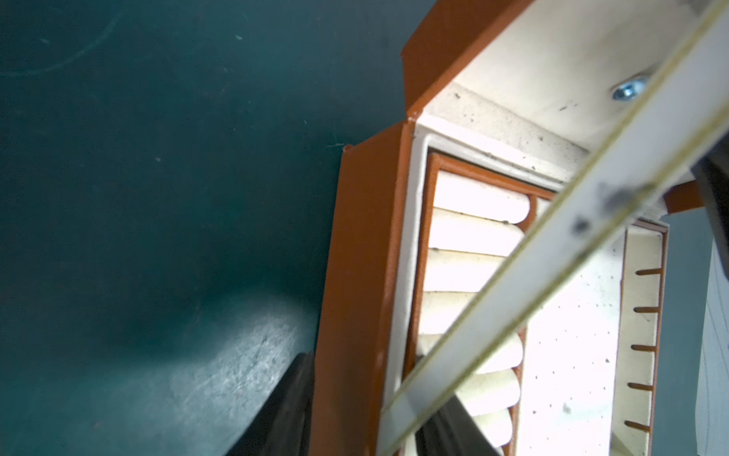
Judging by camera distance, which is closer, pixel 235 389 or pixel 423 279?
pixel 423 279

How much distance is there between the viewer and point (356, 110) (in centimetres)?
14.1

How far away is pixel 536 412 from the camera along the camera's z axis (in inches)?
4.77

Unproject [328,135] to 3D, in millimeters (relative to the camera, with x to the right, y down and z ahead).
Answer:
(-19, -44, 134)

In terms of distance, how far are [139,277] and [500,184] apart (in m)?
0.15

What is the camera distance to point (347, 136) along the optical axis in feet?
0.46

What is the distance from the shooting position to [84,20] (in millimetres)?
91

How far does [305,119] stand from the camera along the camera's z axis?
12.9cm

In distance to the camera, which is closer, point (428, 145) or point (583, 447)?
point (428, 145)

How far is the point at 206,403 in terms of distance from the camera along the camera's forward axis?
117mm

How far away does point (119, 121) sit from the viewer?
0.10 m

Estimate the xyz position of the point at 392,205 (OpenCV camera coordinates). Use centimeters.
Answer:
(0.9, -0.7, 8.7)

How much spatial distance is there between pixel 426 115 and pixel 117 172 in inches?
4.55

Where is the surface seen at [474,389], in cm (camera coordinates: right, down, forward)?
(4.2, 5.8, 10.3)

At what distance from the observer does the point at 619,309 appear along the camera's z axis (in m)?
0.15

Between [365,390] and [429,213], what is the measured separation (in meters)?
0.06

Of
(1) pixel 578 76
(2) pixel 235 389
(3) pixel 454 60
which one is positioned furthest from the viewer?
(2) pixel 235 389

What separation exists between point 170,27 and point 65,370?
0.13m

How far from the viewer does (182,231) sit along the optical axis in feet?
0.36

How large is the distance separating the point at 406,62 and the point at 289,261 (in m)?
0.10

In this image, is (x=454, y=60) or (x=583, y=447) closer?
(x=454, y=60)

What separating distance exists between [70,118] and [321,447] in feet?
0.49

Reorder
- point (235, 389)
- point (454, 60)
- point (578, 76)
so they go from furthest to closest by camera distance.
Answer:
point (235, 389) > point (578, 76) > point (454, 60)
